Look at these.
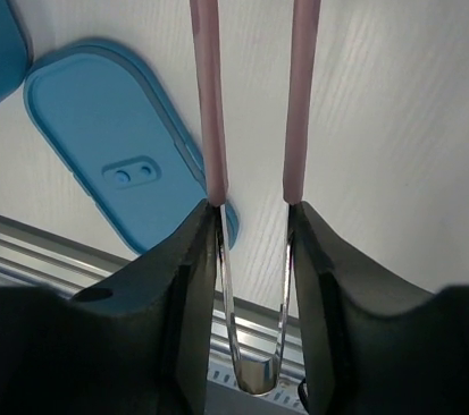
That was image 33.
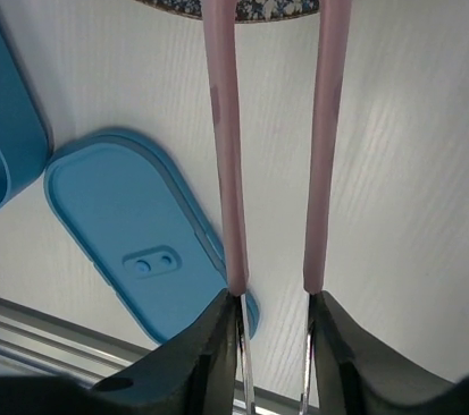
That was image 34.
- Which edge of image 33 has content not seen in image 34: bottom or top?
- bottom
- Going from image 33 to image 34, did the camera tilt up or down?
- up
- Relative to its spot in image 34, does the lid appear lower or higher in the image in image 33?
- higher
